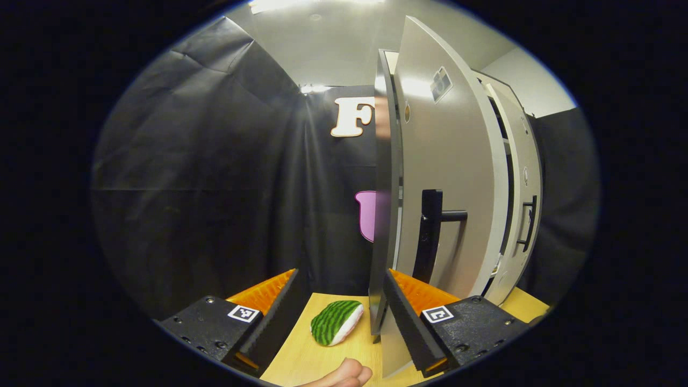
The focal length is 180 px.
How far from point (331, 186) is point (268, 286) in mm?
790

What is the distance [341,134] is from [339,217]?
0.503 metres

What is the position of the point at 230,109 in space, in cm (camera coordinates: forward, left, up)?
(36.0, 33.2, 28.8)

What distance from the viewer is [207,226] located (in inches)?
12.33

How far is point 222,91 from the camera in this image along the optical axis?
29.9 cm

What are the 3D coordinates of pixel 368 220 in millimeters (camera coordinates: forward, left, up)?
(787, -119, -131)

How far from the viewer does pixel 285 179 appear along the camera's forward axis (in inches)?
29.98

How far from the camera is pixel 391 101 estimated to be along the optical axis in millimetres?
299

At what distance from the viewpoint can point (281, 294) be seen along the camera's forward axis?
90mm

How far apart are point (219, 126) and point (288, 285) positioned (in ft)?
1.534

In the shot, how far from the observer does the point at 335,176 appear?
0.876 meters

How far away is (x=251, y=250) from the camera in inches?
19.44

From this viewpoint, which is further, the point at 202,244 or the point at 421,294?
the point at 202,244

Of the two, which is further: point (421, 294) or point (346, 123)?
point (346, 123)

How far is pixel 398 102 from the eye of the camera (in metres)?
0.308

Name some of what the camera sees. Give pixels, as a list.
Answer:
- table (301, 355)

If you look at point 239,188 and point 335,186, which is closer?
point 239,188

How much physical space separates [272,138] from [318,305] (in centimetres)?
82.8
